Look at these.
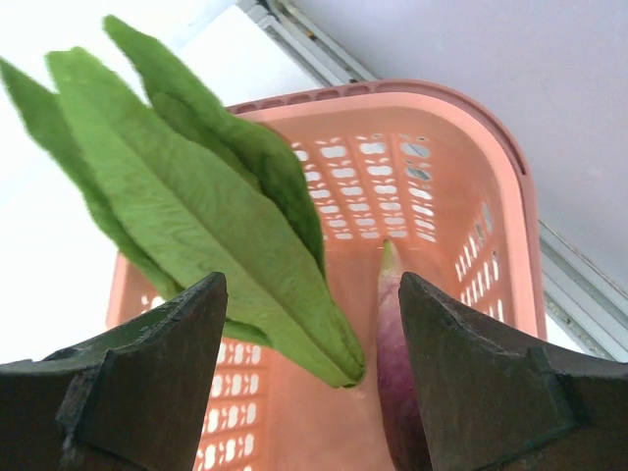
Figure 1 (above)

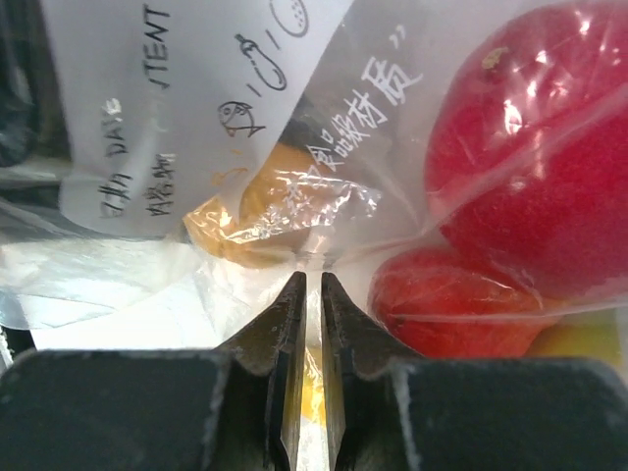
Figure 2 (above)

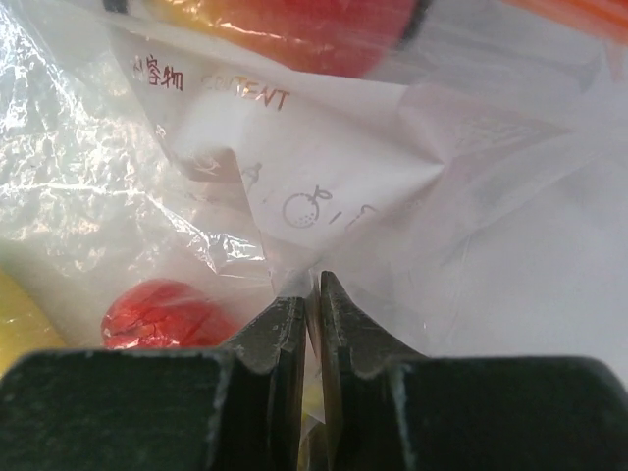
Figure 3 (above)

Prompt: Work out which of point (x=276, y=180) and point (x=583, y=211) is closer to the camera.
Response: point (x=276, y=180)

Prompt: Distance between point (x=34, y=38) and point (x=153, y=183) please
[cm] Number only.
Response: 7.5

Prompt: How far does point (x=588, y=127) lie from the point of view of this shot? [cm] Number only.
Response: 18.3

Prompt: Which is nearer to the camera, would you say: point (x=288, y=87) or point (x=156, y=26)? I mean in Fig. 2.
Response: point (x=156, y=26)

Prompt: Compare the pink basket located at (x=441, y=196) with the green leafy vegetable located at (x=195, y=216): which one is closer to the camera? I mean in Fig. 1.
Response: green leafy vegetable

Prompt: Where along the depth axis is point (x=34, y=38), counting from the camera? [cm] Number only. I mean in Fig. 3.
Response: 15.8

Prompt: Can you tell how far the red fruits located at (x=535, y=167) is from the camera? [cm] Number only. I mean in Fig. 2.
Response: 9.3

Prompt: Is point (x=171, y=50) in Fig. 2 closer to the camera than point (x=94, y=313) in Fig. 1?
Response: yes

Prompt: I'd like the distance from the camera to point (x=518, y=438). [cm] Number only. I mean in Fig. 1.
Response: 6.5

